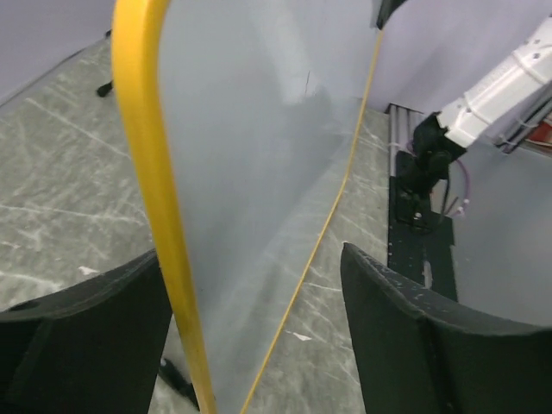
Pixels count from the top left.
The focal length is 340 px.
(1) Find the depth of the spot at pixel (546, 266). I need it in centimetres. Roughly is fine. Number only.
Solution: 61
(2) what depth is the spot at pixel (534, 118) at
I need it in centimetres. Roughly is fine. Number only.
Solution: 76
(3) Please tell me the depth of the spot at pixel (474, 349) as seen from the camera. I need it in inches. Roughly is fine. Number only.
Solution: 2
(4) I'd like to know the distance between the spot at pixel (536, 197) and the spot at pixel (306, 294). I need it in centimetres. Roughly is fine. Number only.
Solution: 61
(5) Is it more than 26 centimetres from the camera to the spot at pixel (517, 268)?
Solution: yes
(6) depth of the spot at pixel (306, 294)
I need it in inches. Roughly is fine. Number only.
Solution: 19
